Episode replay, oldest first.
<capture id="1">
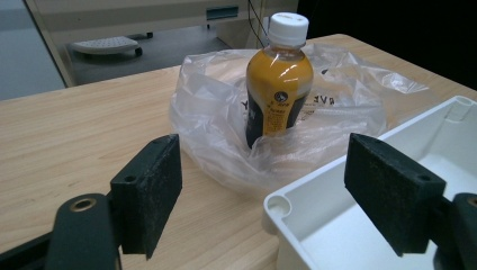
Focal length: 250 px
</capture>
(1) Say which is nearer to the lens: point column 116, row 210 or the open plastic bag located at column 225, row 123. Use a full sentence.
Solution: In this photo, of point column 116, row 210 and the open plastic bag located at column 225, row 123, the one closer to the camera is point column 116, row 210.
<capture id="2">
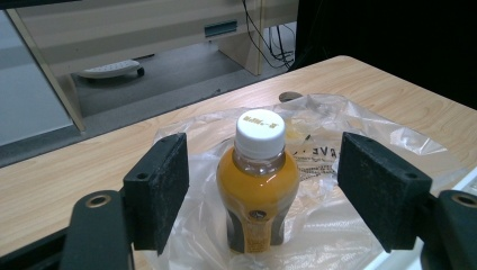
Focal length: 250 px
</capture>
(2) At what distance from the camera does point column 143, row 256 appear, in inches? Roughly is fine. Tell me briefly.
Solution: The depth of point column 143, row 256 is 10 in.
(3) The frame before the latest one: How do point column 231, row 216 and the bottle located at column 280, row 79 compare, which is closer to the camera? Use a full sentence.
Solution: Between point column 231, row 216 and the bottle located at column 280, row 79, the lens is nearest to the bottle located at column 280, row 79.
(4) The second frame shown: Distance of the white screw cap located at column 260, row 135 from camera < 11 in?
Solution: yes
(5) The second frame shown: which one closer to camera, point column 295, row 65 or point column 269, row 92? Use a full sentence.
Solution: Weighing point column 295, row 65 against point column 269, row 92 for camera distance, the nearer is point column 269, row 92.
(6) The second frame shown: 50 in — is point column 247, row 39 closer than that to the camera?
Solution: no
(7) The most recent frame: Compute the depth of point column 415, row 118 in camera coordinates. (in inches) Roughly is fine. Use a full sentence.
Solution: Relative to the camera, point column 415, row 118 sits at a depth of 16 in.
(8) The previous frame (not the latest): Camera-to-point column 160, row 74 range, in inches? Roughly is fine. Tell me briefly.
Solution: The camera depth at point column 160, row 74 is 17 in.
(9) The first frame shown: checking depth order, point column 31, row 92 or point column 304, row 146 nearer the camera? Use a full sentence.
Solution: Looking at point column 31, row 92 and point column 304, row 146, the camera sits closer to point column 304, row 146.
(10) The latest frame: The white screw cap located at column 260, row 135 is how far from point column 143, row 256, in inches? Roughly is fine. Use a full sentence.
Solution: The distance separating point column 143, row 256 and the white screw cap located at column 260, row 135 is roughly 8 in.
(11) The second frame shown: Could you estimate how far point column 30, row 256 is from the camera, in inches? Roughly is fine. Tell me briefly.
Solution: The camera depth at point column 30, row 256 is 2 in.
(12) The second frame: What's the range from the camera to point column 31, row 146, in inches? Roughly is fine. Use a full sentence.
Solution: From the lens, point column 31, row 146 is about 48 in away.
